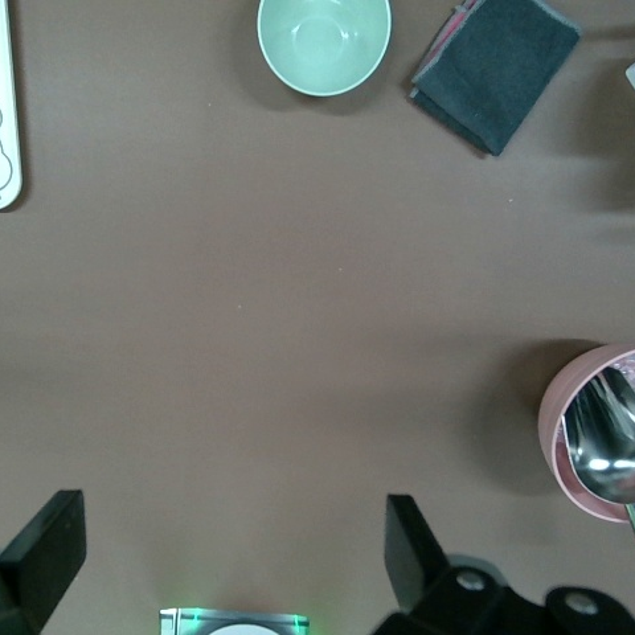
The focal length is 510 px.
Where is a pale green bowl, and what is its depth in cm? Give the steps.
Pixel: (324, 46)
Opposite edges: (261, 48), (385, 48)
Size in pixels = 385 − 261 = 124 px
True size ≈ 11.5 cm
Depth = focal length × true size / size in pixels = 510 × 11.5 / 124 = 47.3 cm
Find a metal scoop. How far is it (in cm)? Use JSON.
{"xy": [621, 455], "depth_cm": 53.4}
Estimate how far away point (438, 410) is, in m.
0.599
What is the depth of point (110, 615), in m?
0.665
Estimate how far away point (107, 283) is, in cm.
56.3
